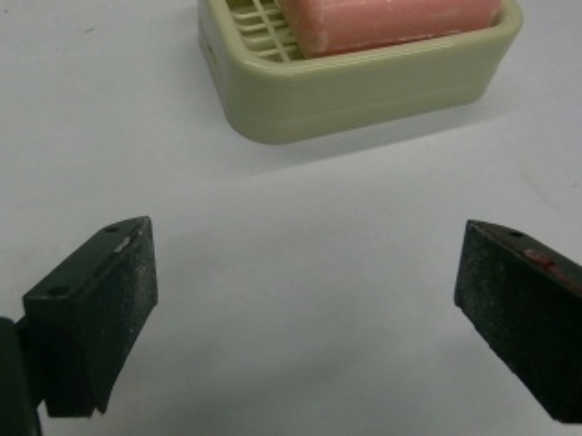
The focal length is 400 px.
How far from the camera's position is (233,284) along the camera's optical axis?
0.420 ft

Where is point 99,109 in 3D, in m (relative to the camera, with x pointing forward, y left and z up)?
(0.158, 0.080, 0.045)

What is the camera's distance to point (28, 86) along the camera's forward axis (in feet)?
0.529

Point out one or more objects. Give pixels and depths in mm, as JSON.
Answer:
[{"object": "soap", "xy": [391, 20], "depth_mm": 143}, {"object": "dish", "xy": [353, 86], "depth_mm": 147}]

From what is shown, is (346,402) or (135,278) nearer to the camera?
(135,278)

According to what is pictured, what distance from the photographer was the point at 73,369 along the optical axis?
6.3 cm

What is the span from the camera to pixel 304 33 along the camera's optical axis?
5.70 inches

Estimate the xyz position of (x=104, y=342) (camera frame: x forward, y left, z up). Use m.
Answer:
(0.069, 0.034, -0.023)

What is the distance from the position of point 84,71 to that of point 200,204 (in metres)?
0.088

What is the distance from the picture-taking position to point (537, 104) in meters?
0.185

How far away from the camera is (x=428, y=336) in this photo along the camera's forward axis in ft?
0.414

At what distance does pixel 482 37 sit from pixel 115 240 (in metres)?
0.150

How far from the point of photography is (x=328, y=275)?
5.24 inches

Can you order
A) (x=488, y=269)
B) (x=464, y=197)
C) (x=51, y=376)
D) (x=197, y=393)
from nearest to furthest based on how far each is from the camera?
(x=51, y=376)
(x=488, y=269)
(x=197, y=393)
(x=464, y=197)

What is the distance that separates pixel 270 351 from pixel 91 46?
0.159 metres

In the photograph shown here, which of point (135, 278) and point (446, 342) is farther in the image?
point (446, 342)

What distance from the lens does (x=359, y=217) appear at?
0.145m

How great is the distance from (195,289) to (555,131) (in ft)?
0.545
